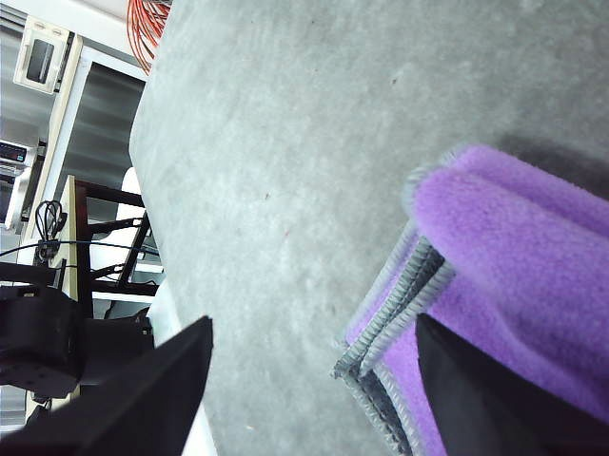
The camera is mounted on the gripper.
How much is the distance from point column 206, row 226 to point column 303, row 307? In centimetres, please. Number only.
16.4

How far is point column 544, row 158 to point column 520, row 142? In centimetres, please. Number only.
1.1

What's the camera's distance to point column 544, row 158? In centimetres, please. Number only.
14.6

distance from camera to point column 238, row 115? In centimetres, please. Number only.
36.0

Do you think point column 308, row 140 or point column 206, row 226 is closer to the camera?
point column 308, row 140

